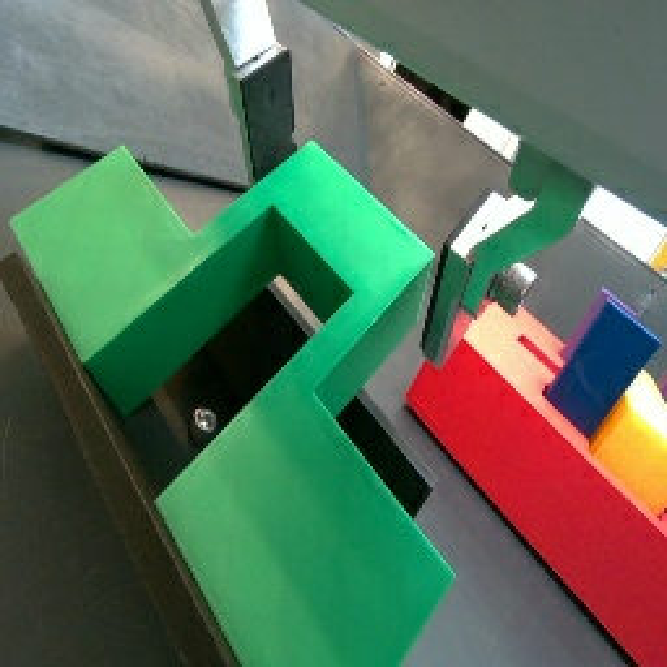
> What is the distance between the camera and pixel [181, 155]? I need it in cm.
32.7 centimetres
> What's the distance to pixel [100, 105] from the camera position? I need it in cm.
27.6 centimetres
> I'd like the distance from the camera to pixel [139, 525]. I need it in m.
0.088 metres
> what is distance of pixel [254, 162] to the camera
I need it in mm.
152 millimetres
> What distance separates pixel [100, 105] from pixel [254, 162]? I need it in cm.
19.1 centimetres
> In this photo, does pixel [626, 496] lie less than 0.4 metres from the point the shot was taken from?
yes
